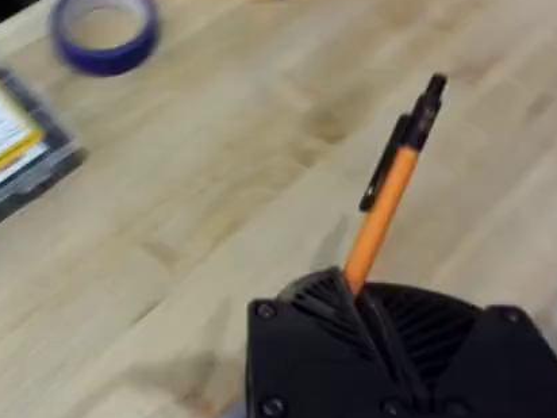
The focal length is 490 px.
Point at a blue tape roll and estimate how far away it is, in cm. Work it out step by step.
Location: (111, 60)
Opposite edges: (52, 33), (158, 33)
Size in the image = 158 - 52 = 106 px
True size ≈ 9.3 cm
Distance from the camera = focal length * true size / size in the image = 490 * 9.3 / 106 = 43.0 cm
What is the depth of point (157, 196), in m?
0.405
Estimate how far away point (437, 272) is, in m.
0.391
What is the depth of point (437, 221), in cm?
40.6
